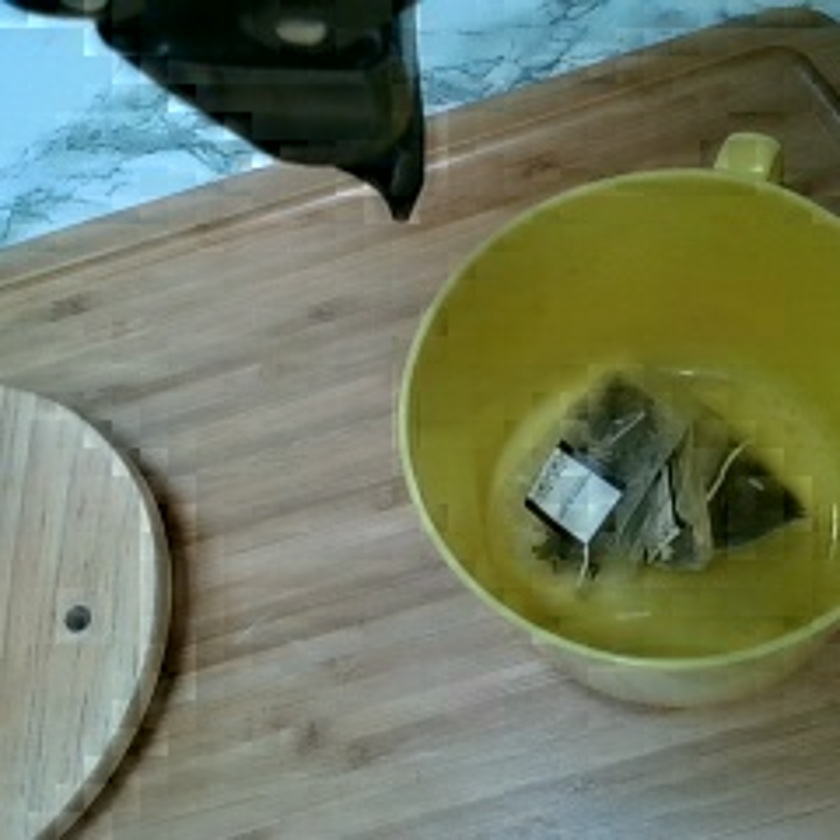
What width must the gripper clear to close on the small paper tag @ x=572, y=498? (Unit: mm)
Approximately 19 mm.
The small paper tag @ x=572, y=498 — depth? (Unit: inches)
It's 10.4 in away.
